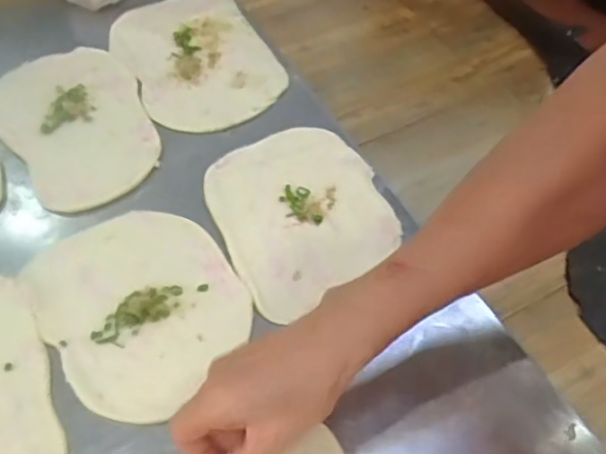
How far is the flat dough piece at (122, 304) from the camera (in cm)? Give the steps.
Edge pixels: (56, 242), (170, 418)
True span ~ 15.1 cm
Apparent span = sqrt((170 - 56)**2 + (418 - 242)**2) = 210 px
Focal length ~ 600 px
Distance = focal length * true span / apparent span = 600 * 15.1 / 210 = 43.1 cm
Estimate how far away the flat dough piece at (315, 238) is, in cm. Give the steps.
Edge pixels: (231, 151), (315, 307)
True span ~ 14.0 cm
Apparent span = sqrt((315 - 231)**2 + (307 - 151)**2) = 177 px
Distance = focal length * true span / apparent span = 600 * 14.0 / 177 = 47.5 cm
